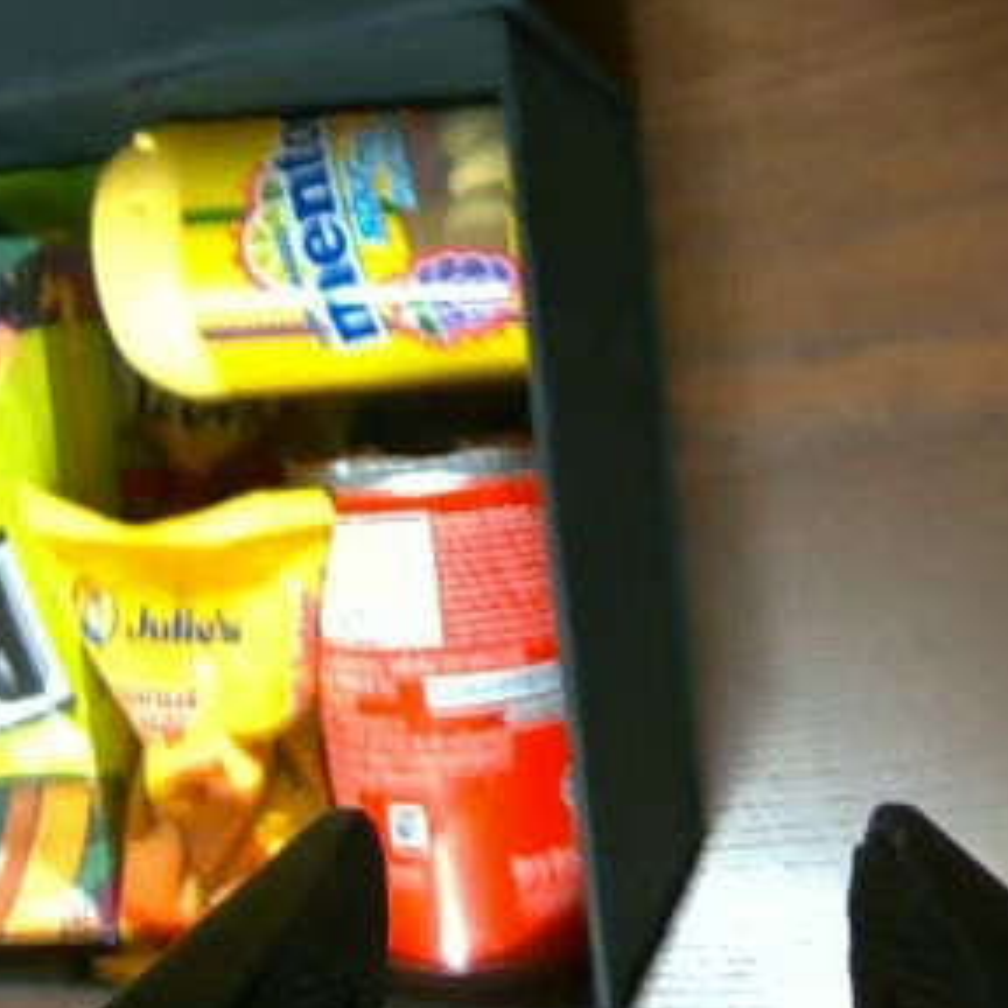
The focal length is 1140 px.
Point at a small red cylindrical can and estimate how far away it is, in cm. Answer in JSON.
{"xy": [442, 642], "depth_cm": 21.7}
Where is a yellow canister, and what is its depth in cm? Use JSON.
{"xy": [309, 253], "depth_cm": 21.8}
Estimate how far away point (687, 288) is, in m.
0.268
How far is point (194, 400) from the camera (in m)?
0.262
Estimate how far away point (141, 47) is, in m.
0.206
